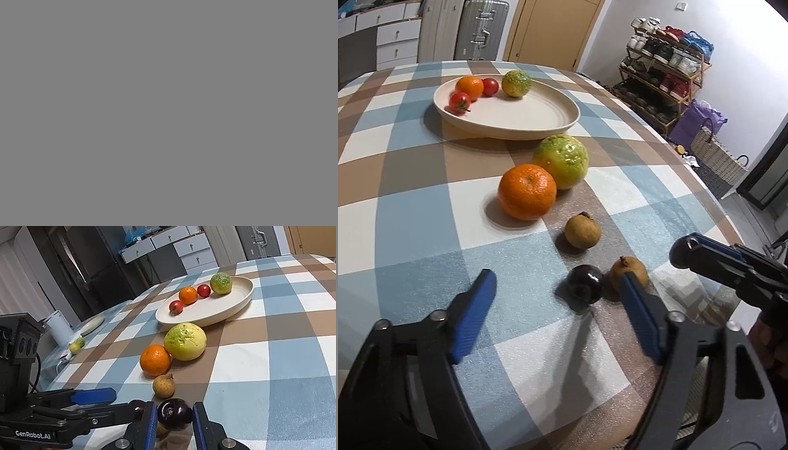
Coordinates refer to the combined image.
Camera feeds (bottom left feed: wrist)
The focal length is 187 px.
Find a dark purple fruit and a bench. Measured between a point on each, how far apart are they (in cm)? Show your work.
Dark purple fruit: pixel (175, 414), depth ≈ 11.7 cm
Bench: pixel (302, 347), depth ≈ 17.4 cm
Offset across the image ≈ 15.3 cm
Depth offset = 17.4 − 11.7 = 5.7 cm
Straight-line distance = √(offset across the image² + depth offset²) = √(15.3² + 5.7²) = 16.3 cm
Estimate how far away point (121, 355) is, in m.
0.346
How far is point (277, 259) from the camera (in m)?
0.448
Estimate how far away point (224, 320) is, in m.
0.287
